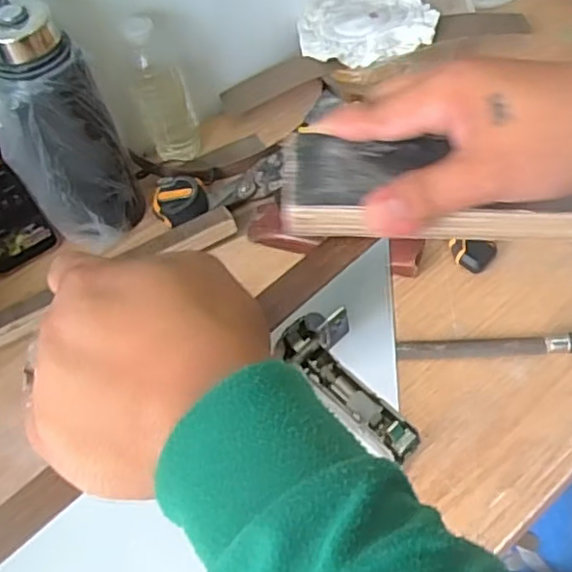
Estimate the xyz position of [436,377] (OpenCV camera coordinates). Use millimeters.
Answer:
(146, 89, 618)

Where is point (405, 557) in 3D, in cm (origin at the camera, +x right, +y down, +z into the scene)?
(3.3, 7.4, 17.7)

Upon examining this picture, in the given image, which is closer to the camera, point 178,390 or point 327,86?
point 178,390

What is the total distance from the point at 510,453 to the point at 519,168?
1.248 ft

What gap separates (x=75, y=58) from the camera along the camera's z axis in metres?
0.603

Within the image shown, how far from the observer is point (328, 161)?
1.046 ft

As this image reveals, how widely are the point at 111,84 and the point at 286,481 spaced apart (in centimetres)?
66.9

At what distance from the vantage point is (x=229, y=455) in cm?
20.6

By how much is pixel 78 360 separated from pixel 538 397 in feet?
1.579

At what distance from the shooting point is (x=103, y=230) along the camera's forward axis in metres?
0.722

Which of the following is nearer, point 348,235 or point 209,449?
point 209,449

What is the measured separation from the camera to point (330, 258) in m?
0.308

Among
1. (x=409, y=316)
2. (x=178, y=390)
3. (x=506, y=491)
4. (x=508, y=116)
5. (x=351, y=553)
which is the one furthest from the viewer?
(x=409, y=316)

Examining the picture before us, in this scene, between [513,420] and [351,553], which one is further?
[513,420]

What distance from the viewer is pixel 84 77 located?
0.610 metres

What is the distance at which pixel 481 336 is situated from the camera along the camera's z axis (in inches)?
25.39

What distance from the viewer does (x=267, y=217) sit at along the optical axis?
2.362 ft

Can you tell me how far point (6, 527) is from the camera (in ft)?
0.835

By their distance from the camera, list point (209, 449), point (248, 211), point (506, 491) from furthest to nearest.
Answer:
point (248, 211) → point (506, 491) → point (209, 449)

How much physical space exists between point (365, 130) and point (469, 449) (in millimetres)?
370

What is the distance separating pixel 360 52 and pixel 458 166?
0.580 metres

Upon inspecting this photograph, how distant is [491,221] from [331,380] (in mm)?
107

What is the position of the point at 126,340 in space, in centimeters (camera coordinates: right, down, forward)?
(-6.0, 2.0, 24.5)
